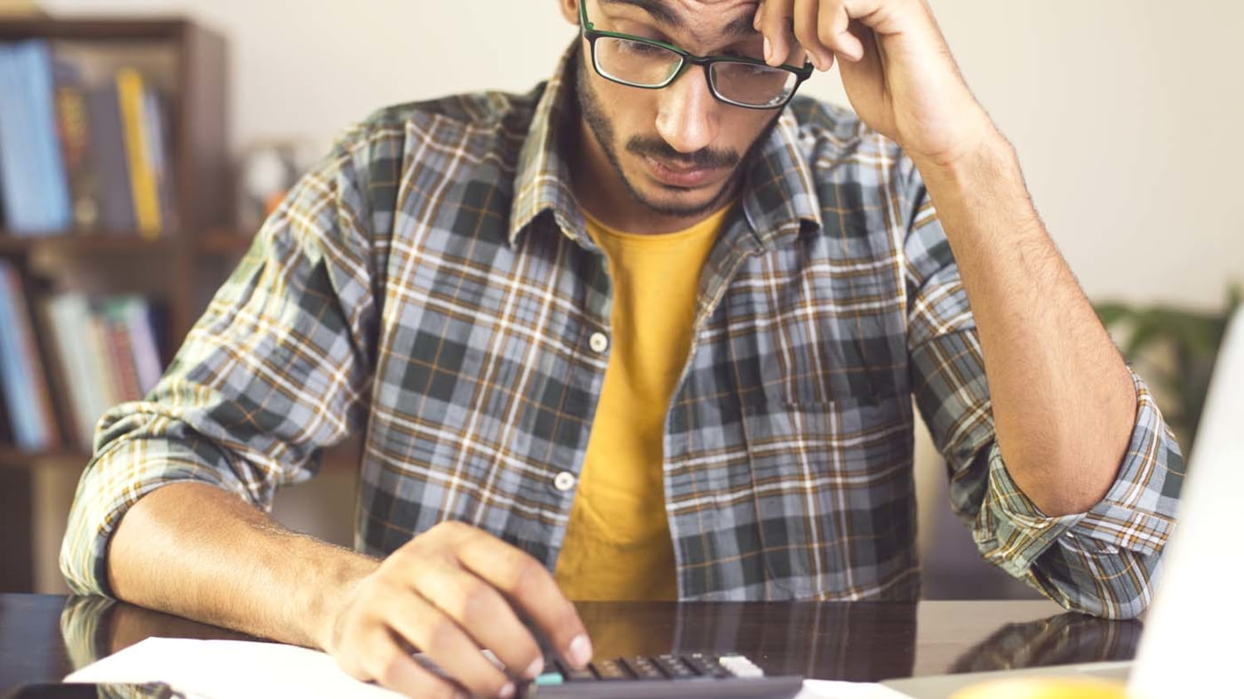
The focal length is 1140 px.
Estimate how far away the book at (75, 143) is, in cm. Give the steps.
Edges: (64, 60), (84, 229)
Physical size ≈ 32.5 cm
Apparent size = √((84 − 64)² + (229 − 60)²) = 170 px
Depth = focal length × physical size ÷ apparent size = 1140 × 32.5 ÷ 170 = 217.9 cm
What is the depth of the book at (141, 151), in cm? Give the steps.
Edges: (127, 67), (152, 237)
Physical size ≈ 32.7 cm
Apparent size = √((152 − 127)² + (237 − 67)²) = 172 px
Depth = focal length × physical size ÷ apparent size = 1140 × 32.7 ÷ 172 = 216.7 cm
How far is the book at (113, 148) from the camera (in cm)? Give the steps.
Edges: (100, 84), (119, 232)
Physical size ≈ 28.2 cm
Apparent size = √((119 − 100)² + (232 − 84)²) = 149 px
Depth = focal length × physical size ÷ apparent size = 1140 × 28.2 ÷ 149 = 215.8 cm
